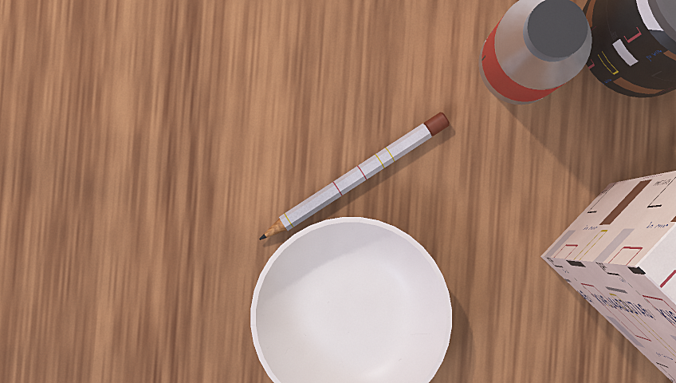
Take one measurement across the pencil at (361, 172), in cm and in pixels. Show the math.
Real size: about 13.1 cm
Edge pixels: (259, 239), (446, 117)
Apparent size = sqrt((446 - 259)^2 + (239 - 117)^2) = 223 px
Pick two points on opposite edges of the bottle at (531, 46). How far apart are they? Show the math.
Real size: about 4.8 cm
Edge pixels: (499, 21), (571, 78)
Apparent size = sqrt((571 - 499)^2 + (78 - 21)^2) = 92 px
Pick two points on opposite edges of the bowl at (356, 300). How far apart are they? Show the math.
Real size: about 11.2 cm
Edge pixels: (252, 300), (450, 300)
Apparent size = 450 - 252 = 198 px
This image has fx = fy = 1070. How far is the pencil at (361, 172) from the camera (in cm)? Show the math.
Depth = focal length * real size / apparent size = 1070 * 13.1 / 223 = 62.9 cm
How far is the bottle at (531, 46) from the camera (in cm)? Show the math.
Depth = focal length * real size / apparent size = 1070 * 4.8 / 92 = 55.8 cm
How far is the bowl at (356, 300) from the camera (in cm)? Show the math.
Depth = focal length * real size / apparent size = 1070 * 11.2 / 198 = 60.5 cm
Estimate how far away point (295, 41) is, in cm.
64.3
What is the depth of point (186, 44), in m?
0.64
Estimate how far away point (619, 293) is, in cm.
51.9
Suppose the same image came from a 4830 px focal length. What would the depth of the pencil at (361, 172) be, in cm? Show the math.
Depth = focal length * real size / apparent size = 4830 * 13.1 / 223 = 283.7 cm
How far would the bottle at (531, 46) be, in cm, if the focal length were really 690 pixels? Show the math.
Depth = focal length * real size / apparent size = 690 * 4.8 / 92 = 36.0 cm
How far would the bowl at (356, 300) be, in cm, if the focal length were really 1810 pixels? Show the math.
Depth = focal length * real size / apparent size = 1810 * 11.2 / 198 = 102.4 cm
